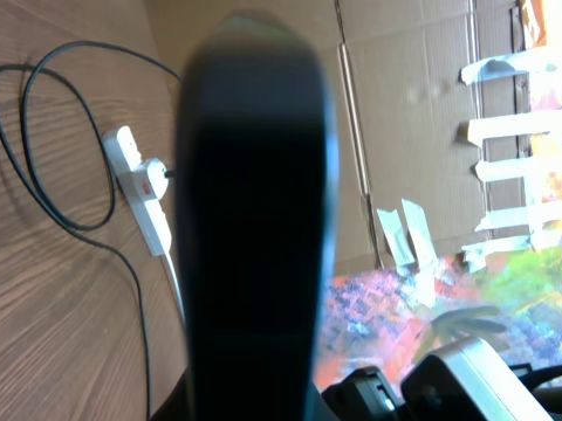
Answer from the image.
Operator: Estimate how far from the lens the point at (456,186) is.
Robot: 104.8 centimeters
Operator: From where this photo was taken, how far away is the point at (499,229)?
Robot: 109.7 centimeters
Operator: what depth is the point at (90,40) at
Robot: 53.1 centimeters
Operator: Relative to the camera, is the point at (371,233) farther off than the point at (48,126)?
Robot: yep
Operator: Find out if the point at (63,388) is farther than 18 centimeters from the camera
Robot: yep
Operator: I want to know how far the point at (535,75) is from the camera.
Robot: 96.8 centimeters
